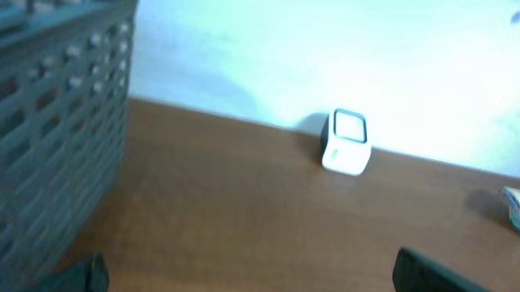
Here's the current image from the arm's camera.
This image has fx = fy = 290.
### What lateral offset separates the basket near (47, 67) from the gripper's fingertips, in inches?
Maybe 5 in to the left.

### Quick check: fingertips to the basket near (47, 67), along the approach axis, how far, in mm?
I'd say 126 mm.

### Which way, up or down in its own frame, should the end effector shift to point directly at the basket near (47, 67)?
Move the gripper up.

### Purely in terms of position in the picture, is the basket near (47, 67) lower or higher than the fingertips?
The basket near (47, 67) is higher in the picture.

